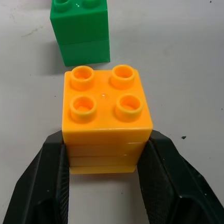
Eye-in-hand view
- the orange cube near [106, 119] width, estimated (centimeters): 3.3
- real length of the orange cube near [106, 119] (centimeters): 4.7
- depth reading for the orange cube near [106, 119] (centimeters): 7.6
